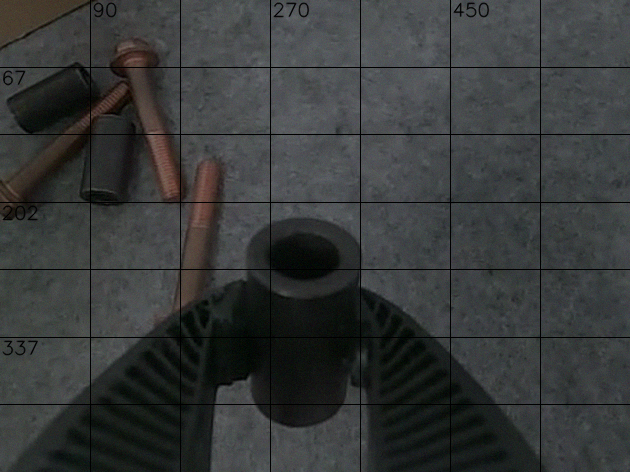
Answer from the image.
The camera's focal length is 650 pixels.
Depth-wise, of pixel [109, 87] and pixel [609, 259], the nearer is pixel [609, 259].
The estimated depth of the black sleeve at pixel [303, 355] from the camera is 11.4 centimeters.
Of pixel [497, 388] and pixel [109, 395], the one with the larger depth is pixel [497, 388].
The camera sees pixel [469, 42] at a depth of 26.7 centimeters.
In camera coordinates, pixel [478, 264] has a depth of 24.0 centimeters.
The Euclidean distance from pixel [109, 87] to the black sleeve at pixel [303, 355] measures 22.0 centimeters.
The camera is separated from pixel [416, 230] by 24.8 centimeters.
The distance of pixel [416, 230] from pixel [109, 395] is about 16.9 centimeters.
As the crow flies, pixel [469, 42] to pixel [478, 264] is 9.5 centimeters.
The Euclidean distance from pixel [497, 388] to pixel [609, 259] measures 6.1 centimeters.
